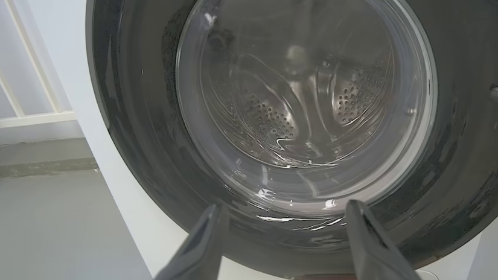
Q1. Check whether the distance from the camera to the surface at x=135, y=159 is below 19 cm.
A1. No.

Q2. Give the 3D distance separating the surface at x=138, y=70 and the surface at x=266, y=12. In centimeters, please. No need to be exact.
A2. Estimated: 16 cm.

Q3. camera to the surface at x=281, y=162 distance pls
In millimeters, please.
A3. The surface at x=281, y=162 sits about 429 mm away.

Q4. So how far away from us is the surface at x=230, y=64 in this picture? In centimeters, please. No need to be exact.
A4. Roughly 39 cm.

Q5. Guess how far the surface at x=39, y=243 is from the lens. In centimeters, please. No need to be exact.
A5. Approximately 92 cm.

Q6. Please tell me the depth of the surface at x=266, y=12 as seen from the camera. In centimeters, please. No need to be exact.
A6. The camera is 34 cm from the surface at x=266, y=12.

